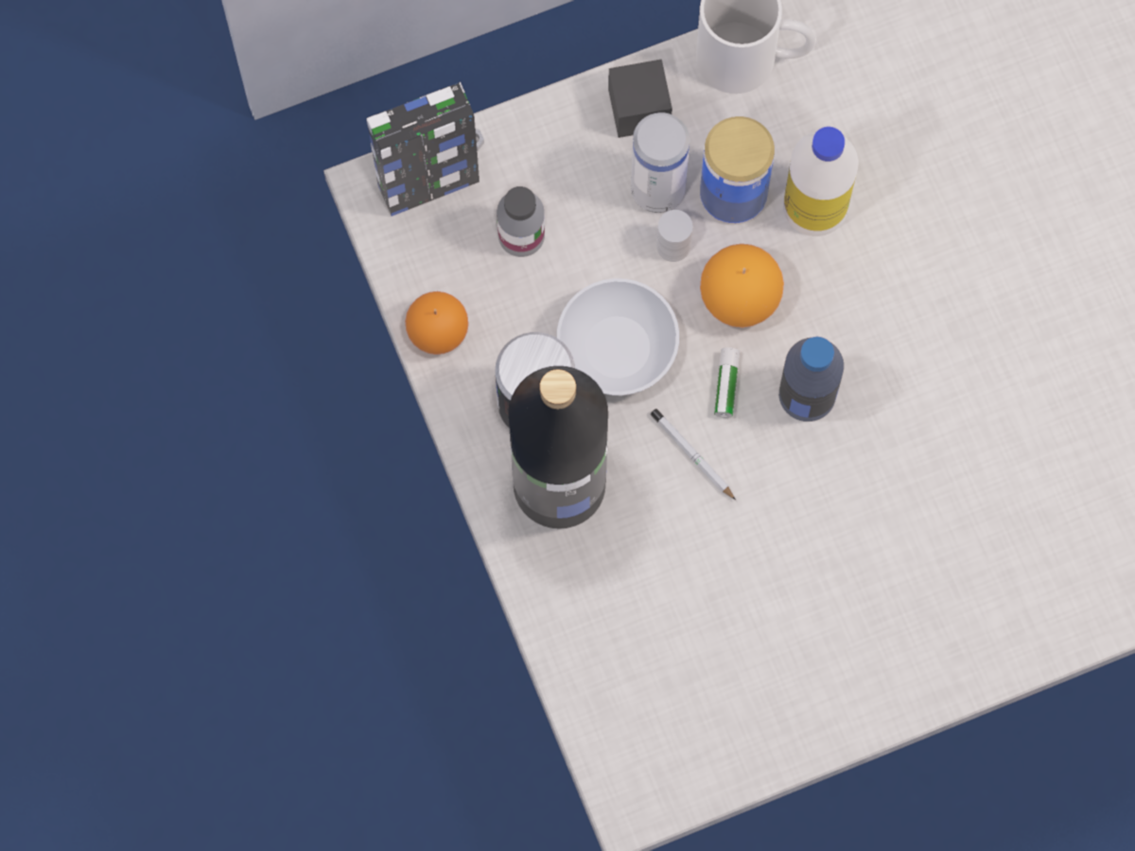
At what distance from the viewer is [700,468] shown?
9.815ft

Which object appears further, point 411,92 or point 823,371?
point 411,92

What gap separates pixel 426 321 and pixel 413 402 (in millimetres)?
708

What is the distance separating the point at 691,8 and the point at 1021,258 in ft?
2.922

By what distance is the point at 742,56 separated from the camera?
3.016 meters

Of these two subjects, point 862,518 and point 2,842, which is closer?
point 862,518

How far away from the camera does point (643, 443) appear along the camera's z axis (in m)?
3.004

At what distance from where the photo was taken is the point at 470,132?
295.0 centimetres

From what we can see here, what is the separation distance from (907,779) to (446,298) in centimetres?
91.4

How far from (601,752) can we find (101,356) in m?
1.044

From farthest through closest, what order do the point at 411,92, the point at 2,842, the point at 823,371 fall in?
1. the point at 411,92
2. the point at 2,842
3. the point at 823,371

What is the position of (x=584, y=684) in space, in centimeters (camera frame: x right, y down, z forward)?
(1.5, 24.0, 293.8)

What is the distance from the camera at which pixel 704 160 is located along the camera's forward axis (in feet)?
9.765

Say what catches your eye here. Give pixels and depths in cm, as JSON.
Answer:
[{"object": "bottle", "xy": [820, 182], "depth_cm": 294.1}, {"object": "bowl", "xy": [620, 335], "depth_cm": 303.0}]

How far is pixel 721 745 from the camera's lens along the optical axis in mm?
2921

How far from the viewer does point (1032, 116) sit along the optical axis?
3.098 m

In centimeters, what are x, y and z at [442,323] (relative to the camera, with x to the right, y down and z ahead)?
(-11.8, -9.6, 298.1)

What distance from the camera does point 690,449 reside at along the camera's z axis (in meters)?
2.993
